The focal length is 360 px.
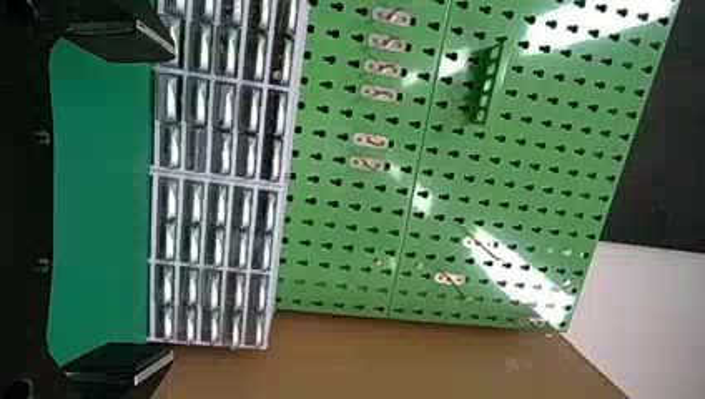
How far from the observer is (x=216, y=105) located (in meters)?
0.579

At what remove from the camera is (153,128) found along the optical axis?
1.905ft

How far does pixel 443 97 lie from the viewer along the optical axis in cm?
75.2

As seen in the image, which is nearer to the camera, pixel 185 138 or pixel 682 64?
pixel 185 138

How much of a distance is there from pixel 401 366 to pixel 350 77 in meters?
0.607

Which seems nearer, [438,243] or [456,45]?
[456,45]

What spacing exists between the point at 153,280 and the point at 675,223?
1249mm

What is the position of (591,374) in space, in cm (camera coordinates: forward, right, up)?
(81.7, 54.5, -39.7)

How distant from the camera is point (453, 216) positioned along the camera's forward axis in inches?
32.32

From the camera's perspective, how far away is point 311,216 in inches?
31.25

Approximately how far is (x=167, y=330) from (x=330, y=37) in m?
0.641

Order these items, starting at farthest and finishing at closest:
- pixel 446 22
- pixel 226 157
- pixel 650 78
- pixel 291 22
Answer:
pixel 650 78
pixel 446 22
pixel 226 157
pixel 291 22

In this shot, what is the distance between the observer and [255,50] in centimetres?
56.6

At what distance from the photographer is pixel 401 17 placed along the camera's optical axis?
27.83 inches

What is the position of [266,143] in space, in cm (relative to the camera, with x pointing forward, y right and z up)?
(60.2, -14.7, 9.9)

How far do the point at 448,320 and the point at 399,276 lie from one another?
0.175 meters

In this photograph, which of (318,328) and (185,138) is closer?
(185,138)

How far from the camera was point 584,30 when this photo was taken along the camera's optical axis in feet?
2.429

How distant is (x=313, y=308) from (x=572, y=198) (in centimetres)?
66.1

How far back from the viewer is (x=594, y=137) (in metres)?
0.799

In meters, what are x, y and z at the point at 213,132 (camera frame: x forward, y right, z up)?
(0.585, -0.230, 0.116)

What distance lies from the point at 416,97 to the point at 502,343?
2.077 ft

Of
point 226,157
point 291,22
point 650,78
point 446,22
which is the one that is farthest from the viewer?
point 650,78
